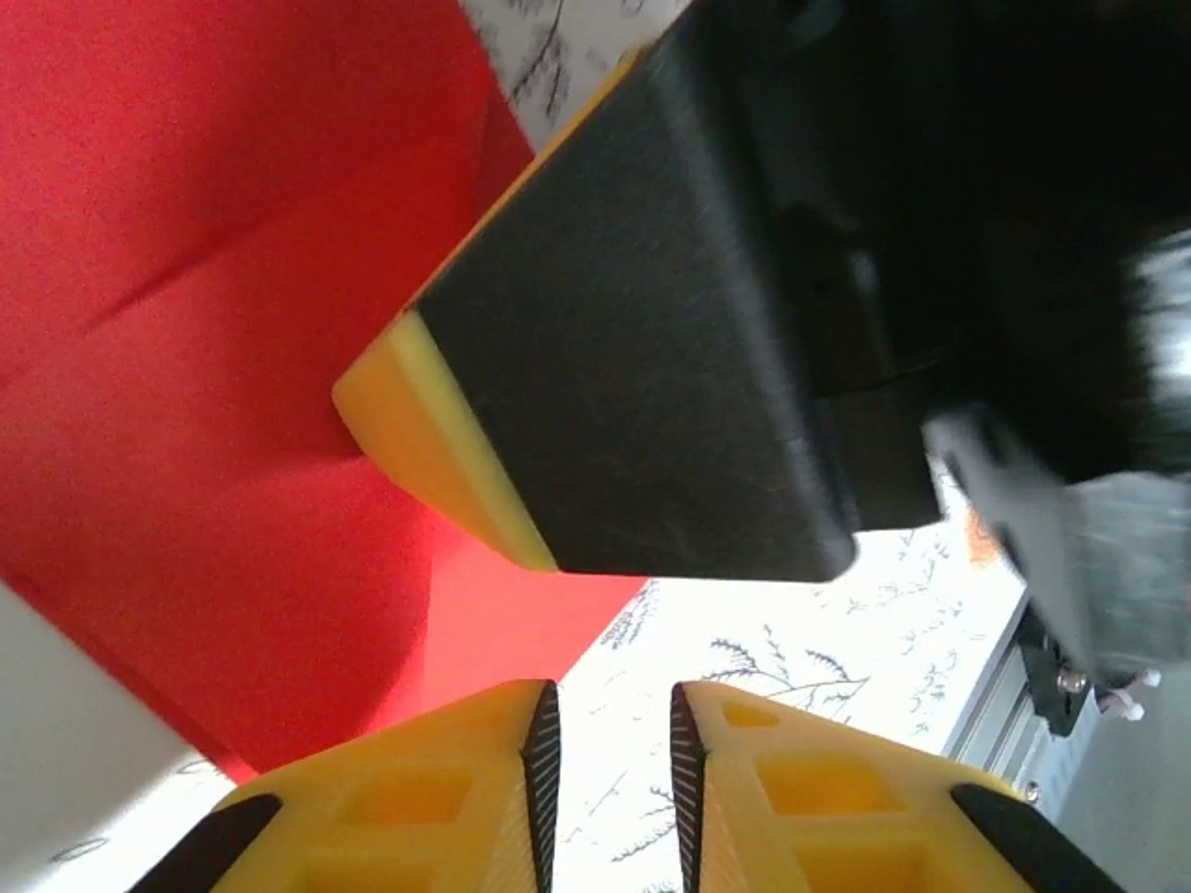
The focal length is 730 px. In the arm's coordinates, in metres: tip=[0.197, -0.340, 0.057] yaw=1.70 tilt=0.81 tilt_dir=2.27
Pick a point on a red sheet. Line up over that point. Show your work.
Red sheet: at (237, 181)
Spot straight below the gripper: (457, 640)
Gap right in the image ≈ -0.033 m
Gap up in the image ≈ 0.071 m
Image right, in the arm's axes = (cos(yaw), sin(yaw)) = (cos(1.70), sin(1.70)) = (-0.129, 0.992)
Image up, in the arm's axes = (-sin(yaw), cos(yaw)) = (-0.992, -0.129)
Move = gap right · image right + gap up · image up = -0.033 · (-0.129, 0.992) + 0.071 · (-0.992, -0.129) = (-0.066, -0.042) m
New position = tip + move = (0.197, -0.340) + (-0.066, -0.042) = (0.131, -0.382) m
Length of the move = √((-0.066)² + (-0.042)²) = 0.078 m
Lined up to begin with (within 0.02 m)? 0.078 ≥ 0.02, so no
